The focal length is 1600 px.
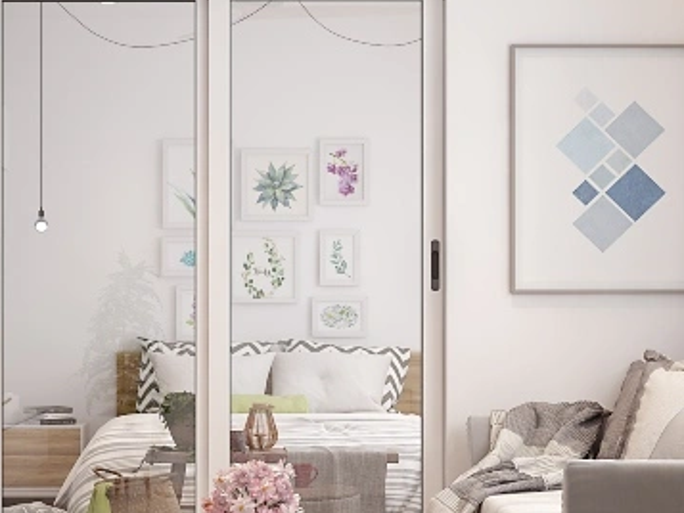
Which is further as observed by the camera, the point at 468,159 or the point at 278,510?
the point at 468,159

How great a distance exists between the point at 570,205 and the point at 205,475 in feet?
5.56

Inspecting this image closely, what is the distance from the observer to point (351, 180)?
6054mm

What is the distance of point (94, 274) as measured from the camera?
6011 millimetres

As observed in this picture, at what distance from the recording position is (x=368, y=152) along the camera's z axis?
19.9ft

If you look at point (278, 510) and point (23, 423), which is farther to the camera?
point (23, 423)

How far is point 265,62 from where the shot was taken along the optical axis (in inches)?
239

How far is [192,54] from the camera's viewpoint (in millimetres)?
6070

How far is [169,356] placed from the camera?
19.8 ft

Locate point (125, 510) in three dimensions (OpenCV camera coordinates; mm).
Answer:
(-819, 960, 5994)

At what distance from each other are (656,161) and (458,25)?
0.89 metres

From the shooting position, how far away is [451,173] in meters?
6.00

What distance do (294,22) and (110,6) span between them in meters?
0.70

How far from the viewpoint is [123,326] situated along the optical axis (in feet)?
19.7

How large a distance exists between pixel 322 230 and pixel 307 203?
117 millimetres

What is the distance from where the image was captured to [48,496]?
6.01 m

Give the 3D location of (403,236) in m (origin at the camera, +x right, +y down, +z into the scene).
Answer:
(0.23, -0.07, 6.06)

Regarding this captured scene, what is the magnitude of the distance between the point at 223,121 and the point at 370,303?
2.90 feet

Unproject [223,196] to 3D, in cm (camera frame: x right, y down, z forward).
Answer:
(-45, -23, 602)

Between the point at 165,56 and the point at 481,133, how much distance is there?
1.22 m
